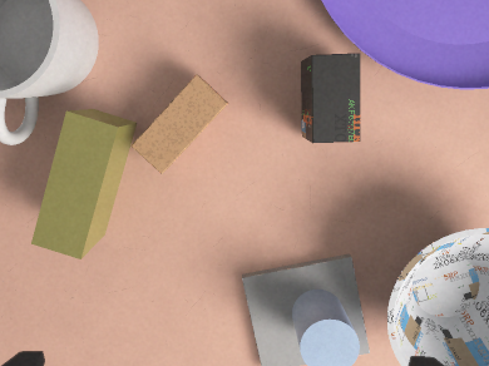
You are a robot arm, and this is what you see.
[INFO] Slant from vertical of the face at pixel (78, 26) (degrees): 1
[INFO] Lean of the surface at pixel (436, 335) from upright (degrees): 34
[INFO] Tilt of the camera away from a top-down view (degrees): 11
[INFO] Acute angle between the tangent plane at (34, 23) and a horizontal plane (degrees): 0
